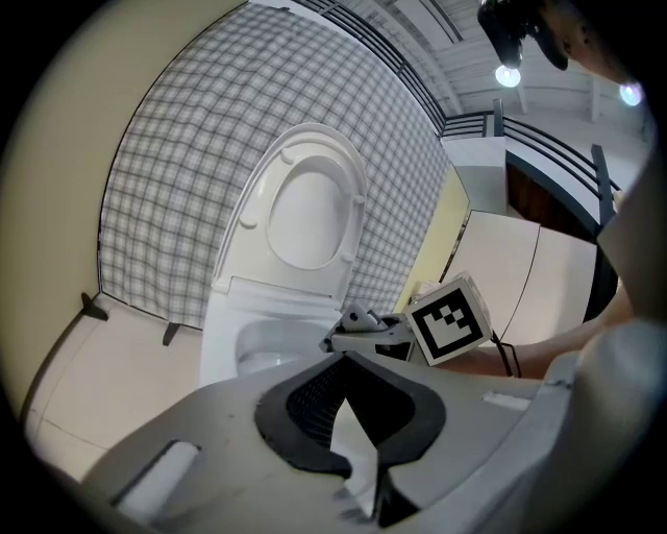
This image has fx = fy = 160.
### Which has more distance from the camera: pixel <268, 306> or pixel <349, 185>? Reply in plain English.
Between pixel <349, 185> and pixel <268, 306>, the one lying at greater depth is pixel <349, 185>.

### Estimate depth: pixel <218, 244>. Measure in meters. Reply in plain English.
The distance from the camera to pixel <218, 244> is 0.526 meters.

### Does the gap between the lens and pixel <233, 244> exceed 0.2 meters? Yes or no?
yes

